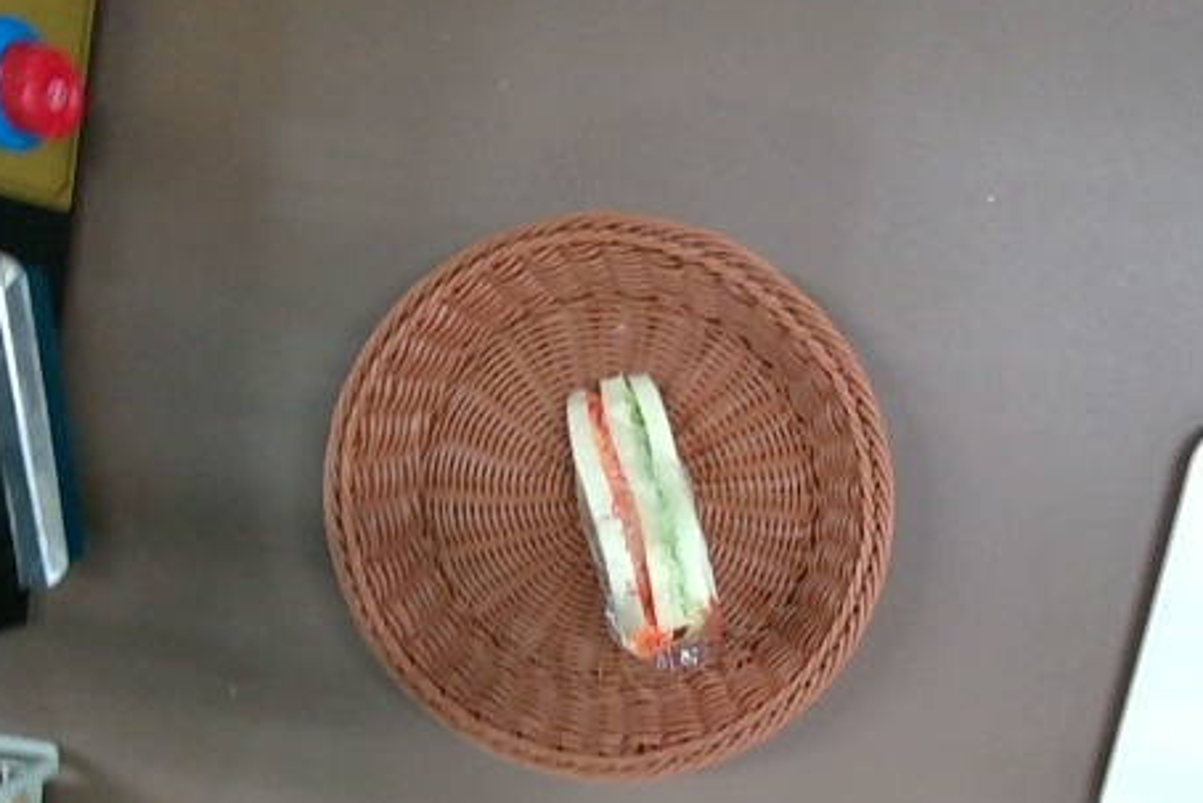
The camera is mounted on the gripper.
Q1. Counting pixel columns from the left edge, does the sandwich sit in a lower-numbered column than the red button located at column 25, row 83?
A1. no

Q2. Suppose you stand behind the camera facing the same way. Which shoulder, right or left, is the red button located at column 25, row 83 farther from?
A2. right

